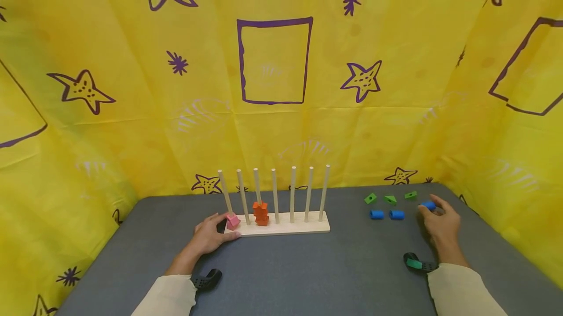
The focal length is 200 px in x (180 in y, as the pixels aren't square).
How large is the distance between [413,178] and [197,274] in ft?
2.325

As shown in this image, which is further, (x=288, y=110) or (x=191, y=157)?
(x=191, y=157)

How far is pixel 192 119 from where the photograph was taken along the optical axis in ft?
1.675

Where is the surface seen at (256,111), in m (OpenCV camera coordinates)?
(-0.069, -0.126, 0.503)

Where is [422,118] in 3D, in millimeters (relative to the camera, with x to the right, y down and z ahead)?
(360, -112, 535)

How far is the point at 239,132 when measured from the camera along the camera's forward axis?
535mm

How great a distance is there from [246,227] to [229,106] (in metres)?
0.350

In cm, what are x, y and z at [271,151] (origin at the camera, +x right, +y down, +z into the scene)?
(-3.7, -1.7, 57.1)

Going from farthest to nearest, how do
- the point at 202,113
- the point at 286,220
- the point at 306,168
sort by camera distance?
the point at 306,168, the point at 286,220, the point at 202,113

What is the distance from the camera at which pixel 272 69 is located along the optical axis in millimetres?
438

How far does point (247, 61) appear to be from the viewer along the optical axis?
42.7 centimetres

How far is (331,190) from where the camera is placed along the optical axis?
0.700 m

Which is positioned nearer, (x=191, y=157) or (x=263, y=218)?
(x=263, y=218)

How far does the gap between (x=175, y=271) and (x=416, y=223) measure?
59.5cm

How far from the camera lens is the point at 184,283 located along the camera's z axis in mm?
383

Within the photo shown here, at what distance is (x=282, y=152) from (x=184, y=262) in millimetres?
354

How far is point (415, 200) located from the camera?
0.633m

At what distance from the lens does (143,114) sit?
48.8 cm

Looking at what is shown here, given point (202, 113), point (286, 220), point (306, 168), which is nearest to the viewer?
point (202, 113)

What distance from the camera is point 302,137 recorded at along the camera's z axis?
21.61 inches

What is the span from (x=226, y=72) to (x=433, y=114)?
52.8cm

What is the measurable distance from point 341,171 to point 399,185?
0.720ft
